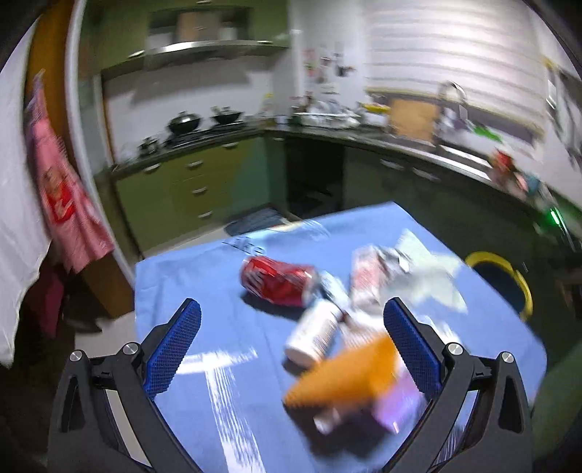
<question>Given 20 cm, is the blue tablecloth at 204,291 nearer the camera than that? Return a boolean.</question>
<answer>false</answer>
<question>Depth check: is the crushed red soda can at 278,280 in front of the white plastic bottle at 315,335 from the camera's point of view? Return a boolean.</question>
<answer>false</answer>
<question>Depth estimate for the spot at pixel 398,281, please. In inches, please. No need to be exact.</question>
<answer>The camera is 14 in from the spot at pixel 398,281.</answer>
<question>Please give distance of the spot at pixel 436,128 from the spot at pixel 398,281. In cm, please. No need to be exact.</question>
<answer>I get 119 cm.</answer>
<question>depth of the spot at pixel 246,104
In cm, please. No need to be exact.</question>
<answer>I'd estimate 203 cm.</answer>
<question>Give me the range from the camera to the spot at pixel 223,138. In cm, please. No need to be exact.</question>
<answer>It's 158 cm away.</answer>
